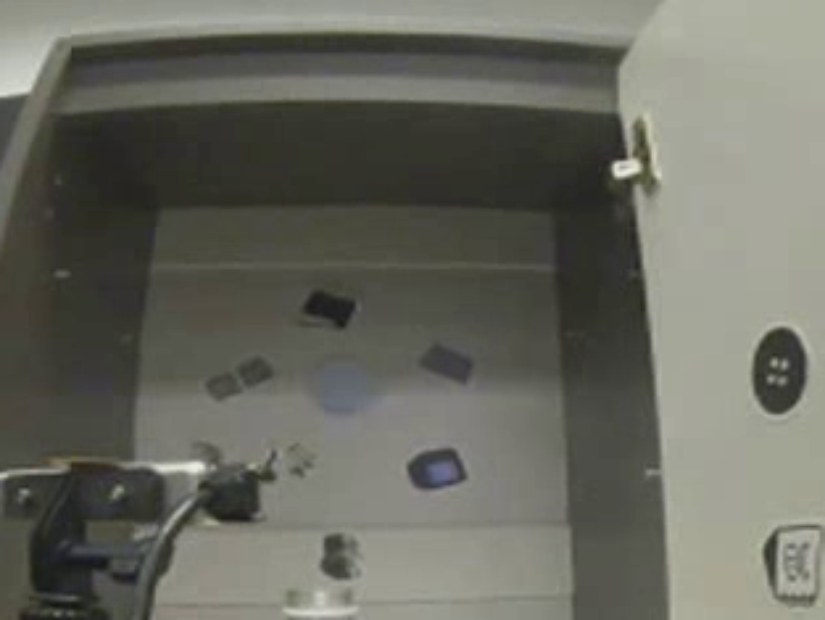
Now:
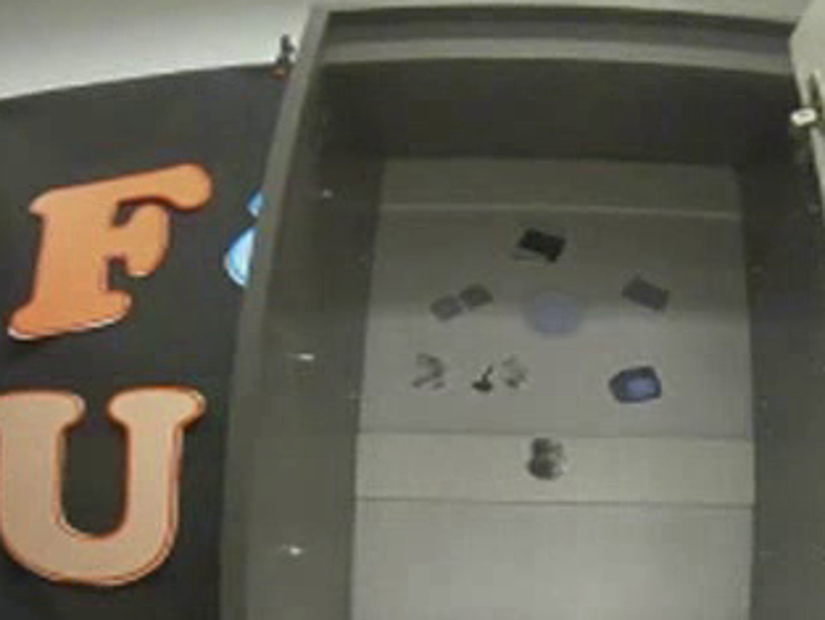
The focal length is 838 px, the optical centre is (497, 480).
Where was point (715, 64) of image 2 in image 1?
[525, 102]
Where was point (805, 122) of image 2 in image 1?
[627, 176]
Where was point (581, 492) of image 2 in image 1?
[379, 591]
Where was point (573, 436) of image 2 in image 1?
[368, 530]
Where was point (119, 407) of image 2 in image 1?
out of view
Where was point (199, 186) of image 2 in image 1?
out of view
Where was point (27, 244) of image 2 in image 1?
out of view
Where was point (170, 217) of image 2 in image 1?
out of view
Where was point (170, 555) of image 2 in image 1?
out of view
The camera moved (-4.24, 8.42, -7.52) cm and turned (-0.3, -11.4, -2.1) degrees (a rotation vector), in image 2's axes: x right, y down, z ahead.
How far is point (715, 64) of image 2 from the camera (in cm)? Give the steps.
In image 1: (525, 102)
Lens distortion: too large to triangulate
Depth by eye ≈ 57.0 cm
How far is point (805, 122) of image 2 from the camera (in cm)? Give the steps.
In image 1: (627, 176)
Lens distortion: too large to triangulate
Depth by eye ≈ 52.0 cm
